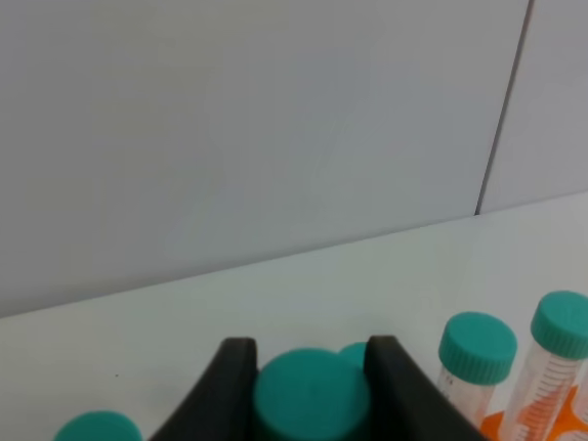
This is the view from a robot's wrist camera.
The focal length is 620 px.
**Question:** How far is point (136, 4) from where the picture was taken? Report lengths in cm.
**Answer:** Point (136, 4) sits about 29.4 cm away.

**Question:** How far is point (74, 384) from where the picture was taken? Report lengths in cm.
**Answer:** Point (74, 384) sits about 30.6 cm away.

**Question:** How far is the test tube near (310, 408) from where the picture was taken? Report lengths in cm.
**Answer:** The test tube near (310, 408) sits about 10.1 cm away.

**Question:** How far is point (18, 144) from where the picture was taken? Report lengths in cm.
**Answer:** Point (18, 144) sits about 30.7 cm away.

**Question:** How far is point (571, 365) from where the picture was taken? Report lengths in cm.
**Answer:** Point (571, 365) sits about 19.9 cm away.

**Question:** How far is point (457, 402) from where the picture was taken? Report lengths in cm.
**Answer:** Point (457, 402) sits about 19.5 cm away.

